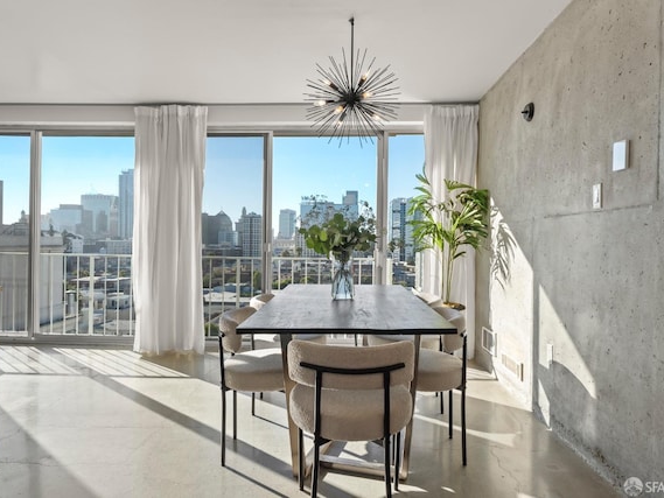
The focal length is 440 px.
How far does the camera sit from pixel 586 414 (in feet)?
8.60

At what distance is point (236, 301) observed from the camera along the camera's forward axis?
5.47 metres

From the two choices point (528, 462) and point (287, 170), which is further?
point (287, 170)

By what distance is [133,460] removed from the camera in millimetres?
2614

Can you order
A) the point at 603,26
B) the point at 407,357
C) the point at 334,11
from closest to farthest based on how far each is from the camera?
the point at 407,357
the point at 603,26
the point at 334,11

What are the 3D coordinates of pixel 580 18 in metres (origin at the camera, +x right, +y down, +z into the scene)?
(1.54, -1.43, 2.77)

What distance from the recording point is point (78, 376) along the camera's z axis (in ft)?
13.5

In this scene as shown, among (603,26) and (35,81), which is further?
(35,81)

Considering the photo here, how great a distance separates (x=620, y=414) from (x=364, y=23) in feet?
9.55

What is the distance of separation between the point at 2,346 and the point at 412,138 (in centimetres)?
530

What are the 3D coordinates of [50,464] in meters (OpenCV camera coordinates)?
(-1.62, 1.24, 2.55)

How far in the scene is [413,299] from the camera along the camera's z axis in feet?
10.1

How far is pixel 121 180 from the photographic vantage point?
17.6 ft

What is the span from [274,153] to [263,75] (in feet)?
3.71

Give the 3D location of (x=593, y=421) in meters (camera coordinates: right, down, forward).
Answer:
(1.49, 0.99, 2.55)

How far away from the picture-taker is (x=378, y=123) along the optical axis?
498 cm

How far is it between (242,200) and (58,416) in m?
2.83

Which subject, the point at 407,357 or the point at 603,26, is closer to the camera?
the point at 407,357

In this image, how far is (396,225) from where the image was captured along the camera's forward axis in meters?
5.18

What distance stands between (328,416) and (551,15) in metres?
3.00

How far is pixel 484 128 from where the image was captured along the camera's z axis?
4632mm

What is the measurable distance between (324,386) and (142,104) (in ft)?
14.5

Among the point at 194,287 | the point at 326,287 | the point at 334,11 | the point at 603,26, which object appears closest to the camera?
the point at 603,26
